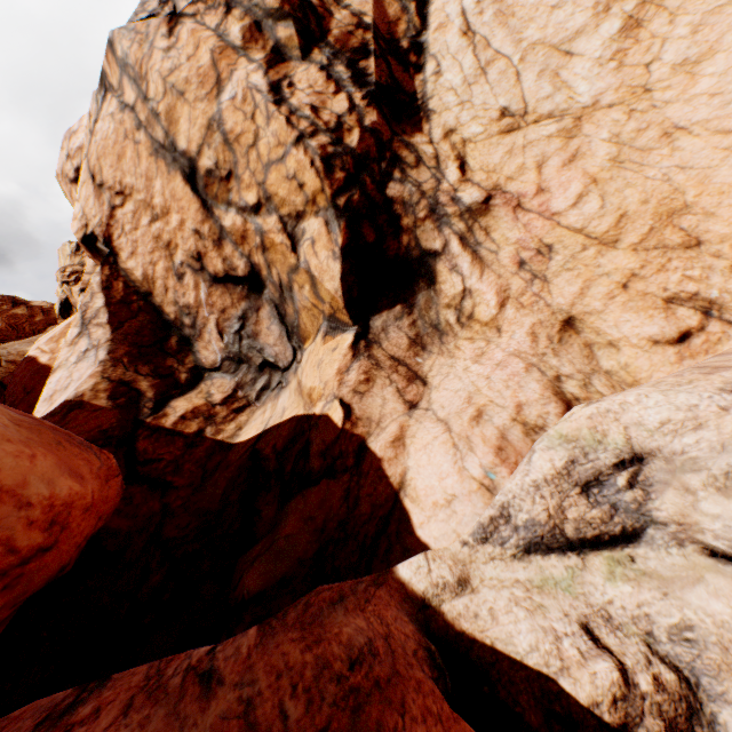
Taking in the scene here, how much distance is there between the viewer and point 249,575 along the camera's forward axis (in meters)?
7.24

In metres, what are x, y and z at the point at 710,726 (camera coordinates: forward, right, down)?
(3.93, 3.70, 3.87)

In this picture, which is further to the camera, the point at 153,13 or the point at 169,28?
the point at 153,13

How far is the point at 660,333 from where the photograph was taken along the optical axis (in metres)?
7.82

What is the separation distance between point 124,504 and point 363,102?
13.9 m

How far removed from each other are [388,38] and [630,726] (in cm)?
1771

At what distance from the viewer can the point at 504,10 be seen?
1188 centimetres

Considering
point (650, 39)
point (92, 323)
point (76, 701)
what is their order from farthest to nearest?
point (92, 323)
point (650, 39)
point (76, 701)

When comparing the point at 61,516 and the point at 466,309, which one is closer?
the point at 61,516

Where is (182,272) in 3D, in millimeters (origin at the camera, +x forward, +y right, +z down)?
(14625, -7335, -3725)

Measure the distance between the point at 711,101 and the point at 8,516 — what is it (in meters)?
16.3

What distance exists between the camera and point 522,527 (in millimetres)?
5301

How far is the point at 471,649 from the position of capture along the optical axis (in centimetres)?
454

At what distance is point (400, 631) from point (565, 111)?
13664 mm

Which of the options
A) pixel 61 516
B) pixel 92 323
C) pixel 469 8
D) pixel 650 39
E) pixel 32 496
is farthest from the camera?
pixel 92 323

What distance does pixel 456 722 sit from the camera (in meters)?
3.45

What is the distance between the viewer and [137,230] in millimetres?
15078

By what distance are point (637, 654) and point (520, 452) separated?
140 inches

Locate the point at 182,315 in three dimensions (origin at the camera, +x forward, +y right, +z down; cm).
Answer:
(1509, -757, -210)

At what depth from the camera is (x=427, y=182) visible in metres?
11.1

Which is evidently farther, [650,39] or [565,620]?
[650,39]

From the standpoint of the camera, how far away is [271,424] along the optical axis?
11633mm

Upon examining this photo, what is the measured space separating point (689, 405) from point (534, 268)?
5842 millimetres
